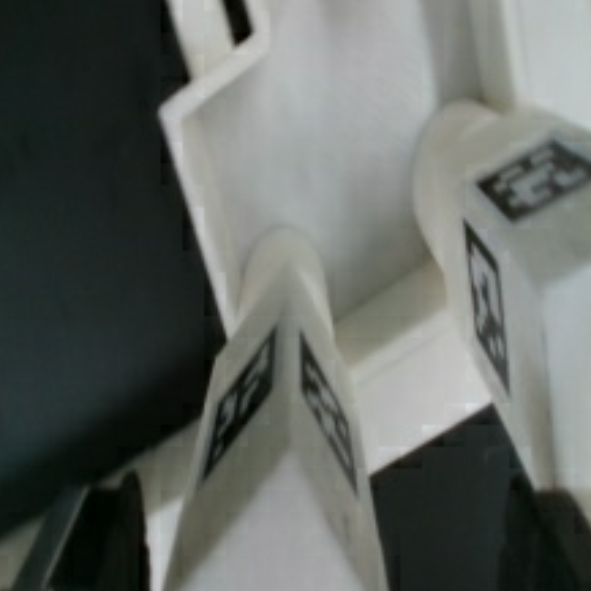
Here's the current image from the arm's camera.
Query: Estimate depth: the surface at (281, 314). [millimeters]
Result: About 108 millimeters
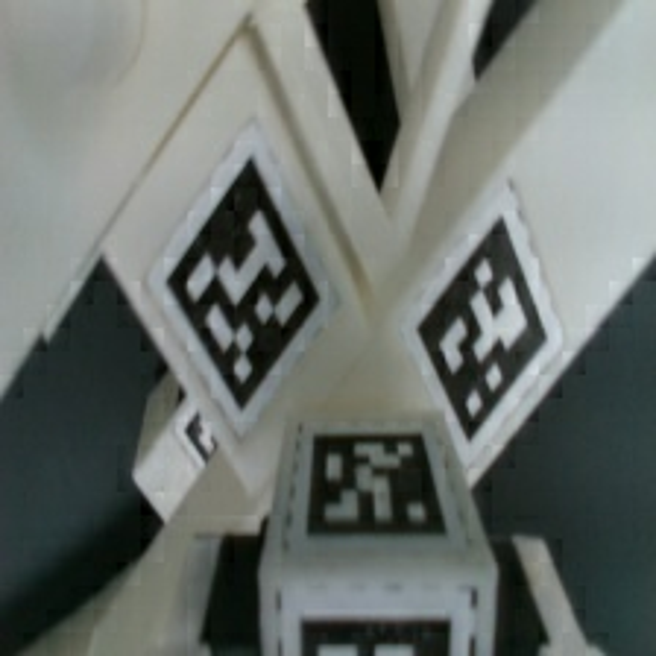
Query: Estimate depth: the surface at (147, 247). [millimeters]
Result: About 94 millimeters
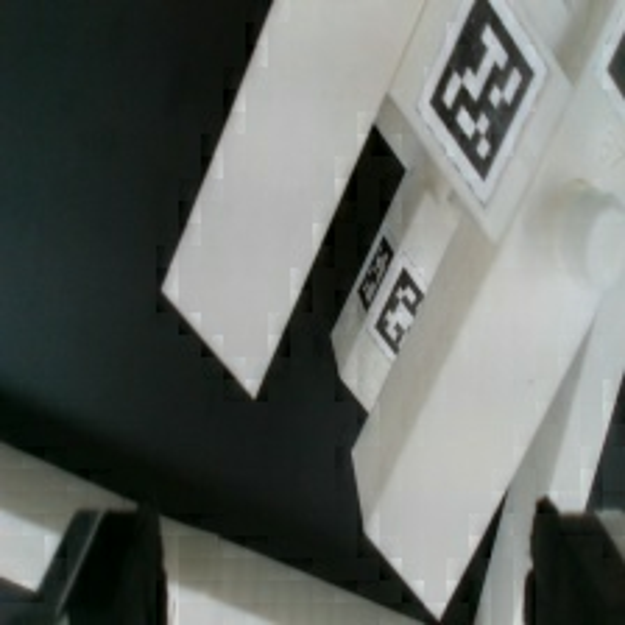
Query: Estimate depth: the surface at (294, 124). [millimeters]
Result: About 115 millimeters
